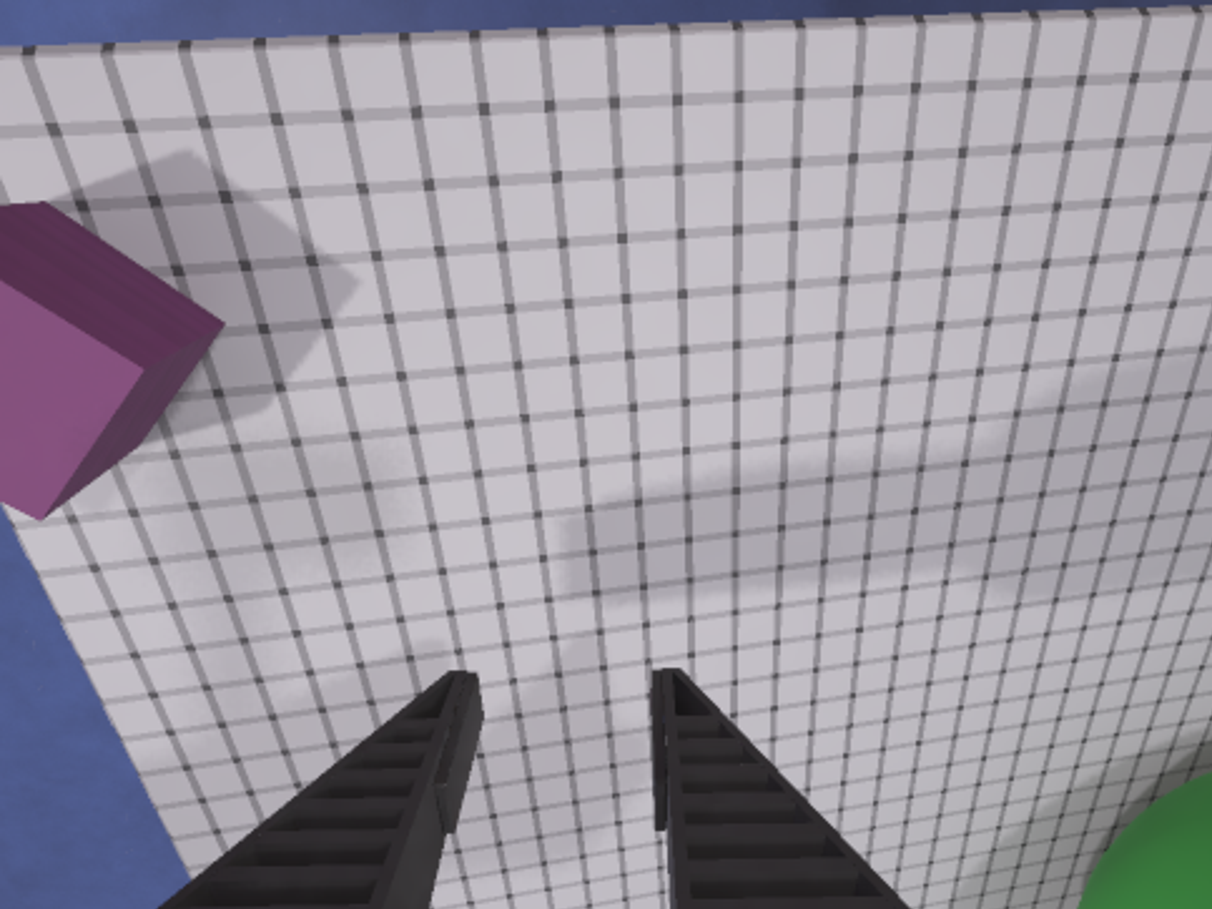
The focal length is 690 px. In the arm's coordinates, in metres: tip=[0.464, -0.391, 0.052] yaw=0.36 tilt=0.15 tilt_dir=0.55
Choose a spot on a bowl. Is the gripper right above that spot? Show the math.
Bowl: pixel (1193, 877)
Going straight down, the gripper lands at: (557, 590)
Gap right in the picture ~ 0.167 m
Gap up in the picture ~ -0.086 m
Picture right, in the arm's axes = (cos(yaw), sin(yaw)) = (cos(0.36), sin(0.36)) = (0.936, 0.352)
Picture up, in the arm's axes = (-sin(yaw), cos(yaw)) = (-0.352, 0.936)
Move = gap right * picture right + gap up * picture up = 0.167 * (0.936, 0.352) + (-0.086) * (-0.352, 0.936) = (0.187, -0.022) m
New position = tip + move = (0.464, -0.391) + (0.187, -0.022) = (0.651, -0.413) m
Distance to move = sqrt(0.187**2 + (-0.022)**2) = 0.188 m
Lined up (within 0.02 m)? 0.188 >= 0.02, so no
